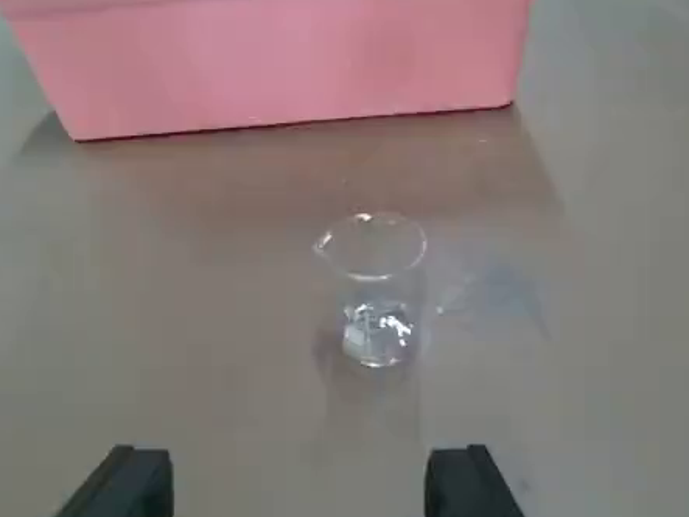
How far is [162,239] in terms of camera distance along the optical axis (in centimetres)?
31.5

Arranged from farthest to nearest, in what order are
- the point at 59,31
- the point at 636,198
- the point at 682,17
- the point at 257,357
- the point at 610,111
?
the point at 682,17 → the point at 610,111 → the point at 59,31 → the point at 636,198 → the point at 257,357

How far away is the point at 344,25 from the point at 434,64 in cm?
6.0

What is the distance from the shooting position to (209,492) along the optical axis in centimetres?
20.0

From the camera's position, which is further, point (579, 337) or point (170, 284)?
point (170, 284)

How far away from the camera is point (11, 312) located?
11.05 inches

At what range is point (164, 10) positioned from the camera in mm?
345

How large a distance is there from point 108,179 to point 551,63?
0.318 meters

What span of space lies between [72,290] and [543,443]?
0.732 feet

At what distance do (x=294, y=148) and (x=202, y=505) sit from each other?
0.771 ft

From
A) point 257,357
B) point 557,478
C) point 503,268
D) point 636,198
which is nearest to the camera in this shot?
point 557,478

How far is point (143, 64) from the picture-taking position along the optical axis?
0.368 metres

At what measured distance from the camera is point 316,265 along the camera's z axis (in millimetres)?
287

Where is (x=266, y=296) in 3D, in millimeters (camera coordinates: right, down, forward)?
(-35, 17, 273)

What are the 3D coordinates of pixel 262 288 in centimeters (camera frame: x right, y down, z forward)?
(-3.8, 1.4, 27.8)

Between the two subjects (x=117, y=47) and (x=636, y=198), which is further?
(x=117, y=47)

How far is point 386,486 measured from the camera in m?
0.196

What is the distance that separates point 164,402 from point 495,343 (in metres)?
0.132

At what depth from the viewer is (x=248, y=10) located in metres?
0.345

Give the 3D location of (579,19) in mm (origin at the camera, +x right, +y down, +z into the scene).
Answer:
(194, -198, 501)

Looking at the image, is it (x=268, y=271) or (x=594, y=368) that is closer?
(x=594, y=368)

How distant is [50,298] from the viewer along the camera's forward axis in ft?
0.939

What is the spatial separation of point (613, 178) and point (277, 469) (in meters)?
0.233
